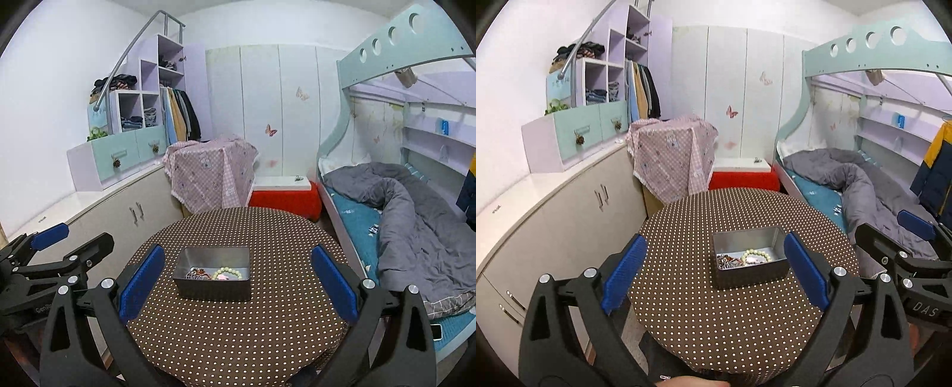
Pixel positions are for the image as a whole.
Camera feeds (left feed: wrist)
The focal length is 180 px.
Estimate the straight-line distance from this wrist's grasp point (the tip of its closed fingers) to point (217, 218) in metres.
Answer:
0.487

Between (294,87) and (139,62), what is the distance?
1.399 meters

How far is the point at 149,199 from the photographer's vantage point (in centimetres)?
109.6

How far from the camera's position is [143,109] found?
1.105 m

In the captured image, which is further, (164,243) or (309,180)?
(309,180)

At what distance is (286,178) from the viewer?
1.831 m

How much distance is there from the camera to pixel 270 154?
6.061 feet

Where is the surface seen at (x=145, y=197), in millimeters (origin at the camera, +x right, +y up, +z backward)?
(-575, -18, -1055)

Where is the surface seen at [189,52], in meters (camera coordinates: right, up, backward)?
(-0.494, 1.471, -1.445)

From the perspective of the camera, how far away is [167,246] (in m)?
0.483

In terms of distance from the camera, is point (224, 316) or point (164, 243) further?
point (164, 243)

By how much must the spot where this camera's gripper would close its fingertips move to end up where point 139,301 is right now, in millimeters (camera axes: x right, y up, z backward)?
(-52, -19, 56)

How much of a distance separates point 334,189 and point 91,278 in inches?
67.86

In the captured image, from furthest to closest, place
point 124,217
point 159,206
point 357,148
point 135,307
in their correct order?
point 357,148, point 159,206, point 124,217, point 135,307

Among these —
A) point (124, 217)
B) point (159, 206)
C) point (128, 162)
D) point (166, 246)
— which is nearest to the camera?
point (166, 246)

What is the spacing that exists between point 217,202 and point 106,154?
2.712 ft

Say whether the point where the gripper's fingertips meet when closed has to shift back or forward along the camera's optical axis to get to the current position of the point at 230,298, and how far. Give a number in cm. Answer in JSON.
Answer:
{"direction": "forward", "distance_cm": 17.4}

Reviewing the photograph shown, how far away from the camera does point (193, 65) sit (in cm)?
151.2

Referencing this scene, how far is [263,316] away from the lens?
27.2cm

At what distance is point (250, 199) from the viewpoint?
5.583 ft

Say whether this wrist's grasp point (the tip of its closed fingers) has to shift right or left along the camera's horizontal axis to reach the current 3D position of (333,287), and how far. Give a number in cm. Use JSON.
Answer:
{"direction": "right", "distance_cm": 5.1}

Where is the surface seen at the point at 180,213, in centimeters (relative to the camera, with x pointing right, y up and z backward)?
(-47.1, -15.5, -147.2)

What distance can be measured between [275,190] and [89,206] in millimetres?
1435

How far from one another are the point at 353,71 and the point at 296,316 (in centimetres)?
166.4

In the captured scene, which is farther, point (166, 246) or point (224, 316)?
point (166, 246)

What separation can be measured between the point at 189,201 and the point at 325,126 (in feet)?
4.824

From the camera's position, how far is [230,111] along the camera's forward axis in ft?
5.711
